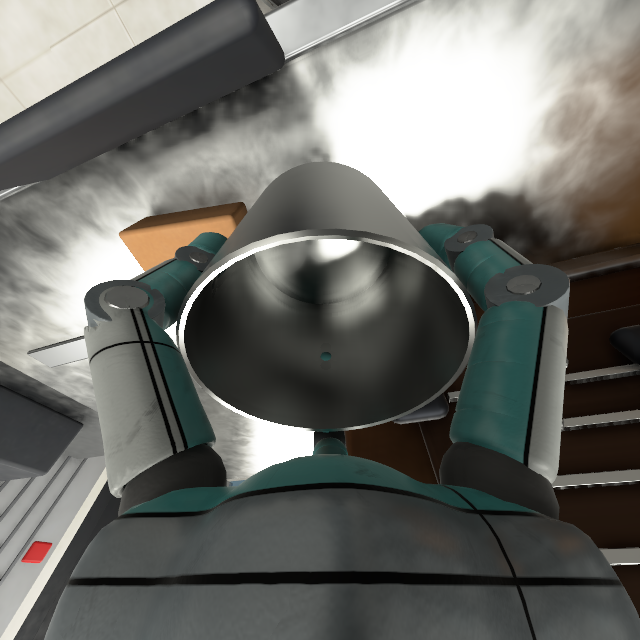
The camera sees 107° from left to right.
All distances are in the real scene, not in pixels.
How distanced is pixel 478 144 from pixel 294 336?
1.145ft

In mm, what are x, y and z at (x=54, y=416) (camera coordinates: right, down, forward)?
(-1174, 427, 1031)

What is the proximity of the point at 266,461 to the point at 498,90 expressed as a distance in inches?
49.91

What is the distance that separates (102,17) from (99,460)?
2.21 meters

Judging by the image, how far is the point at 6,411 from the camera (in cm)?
90.5

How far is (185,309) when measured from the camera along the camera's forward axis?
0.07 m

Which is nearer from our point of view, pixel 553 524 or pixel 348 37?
pixel 553 524

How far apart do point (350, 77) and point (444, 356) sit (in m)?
0.33

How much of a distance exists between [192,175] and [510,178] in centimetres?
44.1

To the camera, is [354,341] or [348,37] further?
[348,37]

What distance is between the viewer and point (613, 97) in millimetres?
271

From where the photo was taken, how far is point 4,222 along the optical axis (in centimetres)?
36.4

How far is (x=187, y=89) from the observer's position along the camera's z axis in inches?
7.48

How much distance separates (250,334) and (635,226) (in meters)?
0.60

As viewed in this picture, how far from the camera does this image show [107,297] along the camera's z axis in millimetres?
62

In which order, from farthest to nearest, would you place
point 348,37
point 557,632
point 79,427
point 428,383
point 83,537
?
point 83,537, point 79,427, point 348,37, point 428,383, point 557,632

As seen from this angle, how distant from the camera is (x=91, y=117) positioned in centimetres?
16.7

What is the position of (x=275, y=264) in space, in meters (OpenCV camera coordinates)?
(-0.035, -0.044, 0.185)

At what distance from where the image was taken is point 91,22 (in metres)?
0.80

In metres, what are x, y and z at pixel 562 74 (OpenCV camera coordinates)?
(0.269, -0.272, 0.259)

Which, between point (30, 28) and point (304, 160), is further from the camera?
point (30, 28)

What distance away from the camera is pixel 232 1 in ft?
0.43

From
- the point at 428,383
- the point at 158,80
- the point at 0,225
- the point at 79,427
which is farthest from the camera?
the point at 79,427
